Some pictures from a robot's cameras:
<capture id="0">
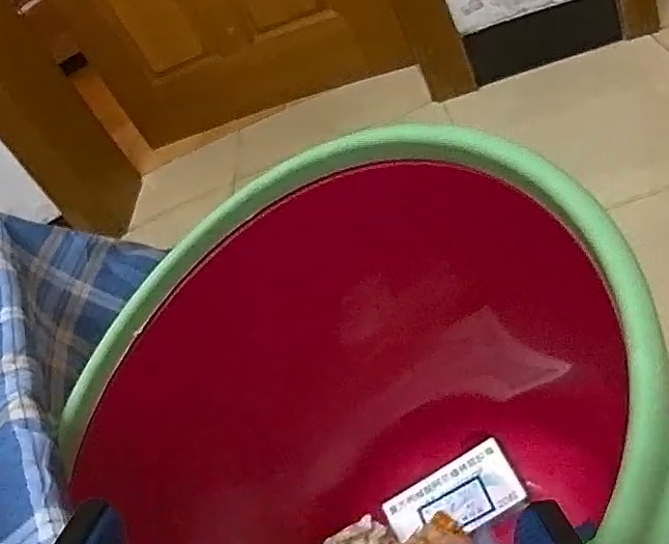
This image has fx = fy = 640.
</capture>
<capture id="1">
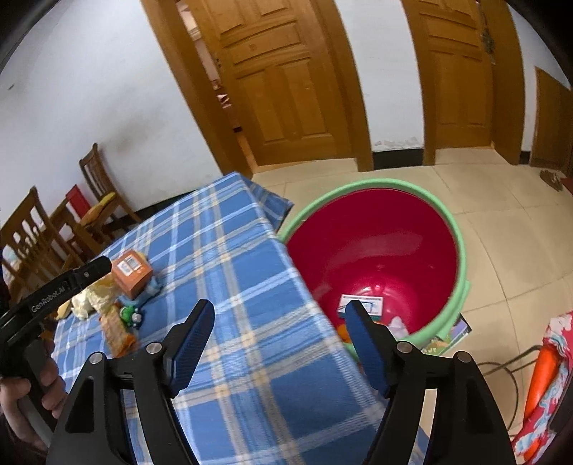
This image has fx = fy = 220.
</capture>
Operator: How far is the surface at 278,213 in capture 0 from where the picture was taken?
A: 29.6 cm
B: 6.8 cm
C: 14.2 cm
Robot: A
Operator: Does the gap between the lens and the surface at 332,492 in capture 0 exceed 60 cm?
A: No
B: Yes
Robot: A
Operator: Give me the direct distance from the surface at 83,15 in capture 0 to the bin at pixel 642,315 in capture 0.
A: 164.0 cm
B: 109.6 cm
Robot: A
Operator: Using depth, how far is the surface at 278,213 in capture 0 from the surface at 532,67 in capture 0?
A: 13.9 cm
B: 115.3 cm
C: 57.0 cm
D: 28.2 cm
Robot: B
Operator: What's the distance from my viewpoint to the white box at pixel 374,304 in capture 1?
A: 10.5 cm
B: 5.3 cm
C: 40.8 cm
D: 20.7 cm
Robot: C
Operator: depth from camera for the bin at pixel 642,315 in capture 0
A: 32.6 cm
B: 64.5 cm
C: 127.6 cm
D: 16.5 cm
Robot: D
